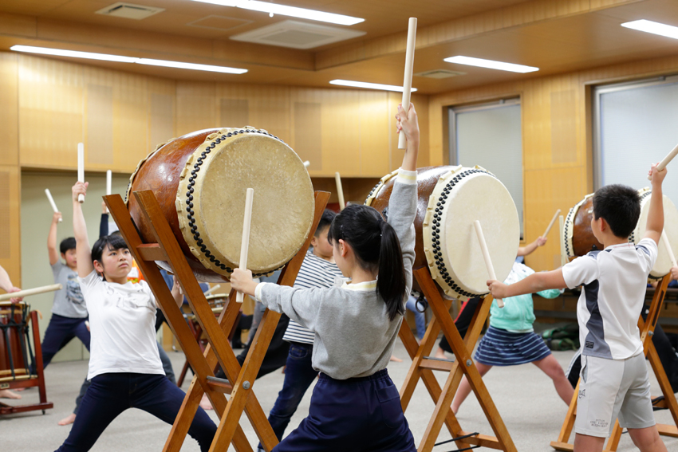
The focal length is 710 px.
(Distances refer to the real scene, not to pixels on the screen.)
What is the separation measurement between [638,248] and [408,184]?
1001mm

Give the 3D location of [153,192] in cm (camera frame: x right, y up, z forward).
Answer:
(-53, 10, 203)

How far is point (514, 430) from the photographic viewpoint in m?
3.93

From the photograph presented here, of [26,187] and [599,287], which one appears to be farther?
[26,187]

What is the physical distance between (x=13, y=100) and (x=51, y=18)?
87 cm

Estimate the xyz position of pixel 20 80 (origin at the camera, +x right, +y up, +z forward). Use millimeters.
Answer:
(-2785, 1269, 6195)

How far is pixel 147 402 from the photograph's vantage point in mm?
2506

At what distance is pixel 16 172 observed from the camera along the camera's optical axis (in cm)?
618

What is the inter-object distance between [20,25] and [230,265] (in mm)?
4579

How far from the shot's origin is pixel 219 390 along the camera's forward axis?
221 cm

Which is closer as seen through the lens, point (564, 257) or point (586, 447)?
point (586, 447)

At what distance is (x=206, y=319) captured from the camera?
2.06 metres

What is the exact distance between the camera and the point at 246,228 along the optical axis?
6.43ft

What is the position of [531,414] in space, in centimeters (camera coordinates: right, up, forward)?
(116, -114, 427)

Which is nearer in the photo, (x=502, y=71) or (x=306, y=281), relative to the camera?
(x=306, y=281)

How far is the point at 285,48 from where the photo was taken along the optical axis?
22.6 ft

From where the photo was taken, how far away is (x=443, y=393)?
2.72 metres

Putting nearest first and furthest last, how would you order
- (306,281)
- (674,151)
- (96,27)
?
(674,151) → (306,281) → (96,27)

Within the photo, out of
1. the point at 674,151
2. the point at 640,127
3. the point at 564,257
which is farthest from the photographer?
the point at 640,127

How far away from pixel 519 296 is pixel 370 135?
4.62 meters

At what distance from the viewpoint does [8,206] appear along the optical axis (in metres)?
6.18

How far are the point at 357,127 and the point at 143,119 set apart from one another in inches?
95.3

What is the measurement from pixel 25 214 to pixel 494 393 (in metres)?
4.53
